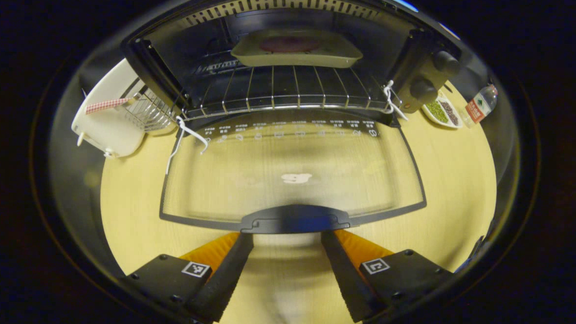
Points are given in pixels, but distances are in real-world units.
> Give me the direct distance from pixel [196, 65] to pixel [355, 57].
roughly 0.215 m
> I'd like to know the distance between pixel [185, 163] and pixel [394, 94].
roughly 0.305 m
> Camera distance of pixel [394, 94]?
roughly 0.150 m
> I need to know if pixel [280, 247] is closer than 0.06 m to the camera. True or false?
false
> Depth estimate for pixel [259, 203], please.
roughly 0.162 m
